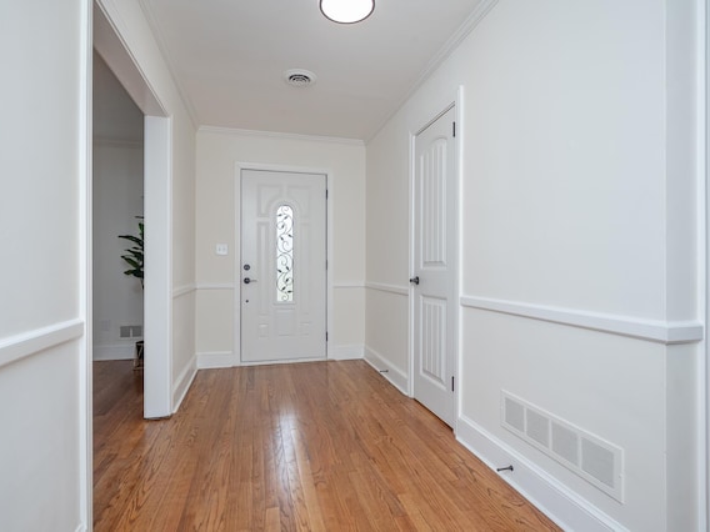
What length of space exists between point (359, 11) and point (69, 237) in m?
1.74

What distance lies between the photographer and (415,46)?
2.37m

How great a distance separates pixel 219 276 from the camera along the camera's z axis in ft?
12.3

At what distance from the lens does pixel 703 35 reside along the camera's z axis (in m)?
1.17

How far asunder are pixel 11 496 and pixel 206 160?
3.30 meters

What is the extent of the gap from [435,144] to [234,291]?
244 cm

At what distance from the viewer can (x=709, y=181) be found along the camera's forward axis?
1.17 metres

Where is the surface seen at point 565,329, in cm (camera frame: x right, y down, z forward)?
(86, 26, 152)

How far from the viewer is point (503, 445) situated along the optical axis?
1.88m

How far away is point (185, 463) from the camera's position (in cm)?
195

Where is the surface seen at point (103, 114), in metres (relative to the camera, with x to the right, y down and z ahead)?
(-2.27, -1.37, 3.26)

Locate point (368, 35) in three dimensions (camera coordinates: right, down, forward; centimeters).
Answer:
(8, -141, 224)

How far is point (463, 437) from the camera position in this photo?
2.20m

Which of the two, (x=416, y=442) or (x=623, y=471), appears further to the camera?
(x=416, y=442)

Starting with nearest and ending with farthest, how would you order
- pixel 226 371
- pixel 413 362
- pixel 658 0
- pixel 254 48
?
1. pixel 658 0
2. pixel 254 48
3. pixel 413 362
4. pixel 226 371

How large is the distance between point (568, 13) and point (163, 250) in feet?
8.53

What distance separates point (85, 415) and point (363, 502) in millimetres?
1189

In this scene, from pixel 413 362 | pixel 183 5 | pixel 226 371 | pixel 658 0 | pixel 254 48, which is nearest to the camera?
pixel 658 0

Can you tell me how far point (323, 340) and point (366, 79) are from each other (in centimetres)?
263

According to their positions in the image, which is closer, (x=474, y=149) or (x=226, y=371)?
(x=474, y=149)

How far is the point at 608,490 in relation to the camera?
134 centimetres

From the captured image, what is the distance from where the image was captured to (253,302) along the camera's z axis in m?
3.86

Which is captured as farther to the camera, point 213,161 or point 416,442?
point 213,161
